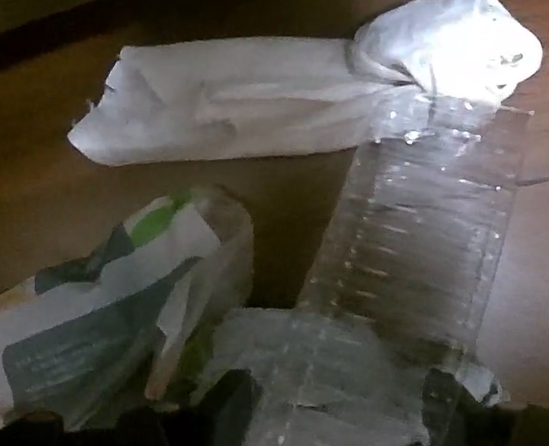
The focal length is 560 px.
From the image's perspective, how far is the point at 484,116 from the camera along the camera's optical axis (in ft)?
0.575

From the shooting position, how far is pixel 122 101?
0.188m

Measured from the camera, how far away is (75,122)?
7.94 inches

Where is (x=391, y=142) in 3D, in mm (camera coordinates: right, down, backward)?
(38, -26, -182)

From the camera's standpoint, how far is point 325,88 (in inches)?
7.01

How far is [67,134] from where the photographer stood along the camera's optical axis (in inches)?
7.98

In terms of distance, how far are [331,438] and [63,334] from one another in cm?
9.7

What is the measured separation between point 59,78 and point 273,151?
8.9 cm

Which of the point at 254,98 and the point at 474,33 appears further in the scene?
the point at 254,98

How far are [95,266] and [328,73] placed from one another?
0.103 m

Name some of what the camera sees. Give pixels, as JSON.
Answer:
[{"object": "clear plastic tray", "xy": [413, 251]}]

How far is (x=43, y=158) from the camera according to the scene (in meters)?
0.204

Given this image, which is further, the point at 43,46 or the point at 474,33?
the point at 43,46

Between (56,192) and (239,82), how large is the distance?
0.081m

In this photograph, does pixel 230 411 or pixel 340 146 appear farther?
pixel 340 146

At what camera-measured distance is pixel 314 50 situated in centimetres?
18.1

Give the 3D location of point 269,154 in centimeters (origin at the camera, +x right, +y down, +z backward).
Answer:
(-0.2, -2.3, -19.0)

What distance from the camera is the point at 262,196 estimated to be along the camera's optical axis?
19.6cm
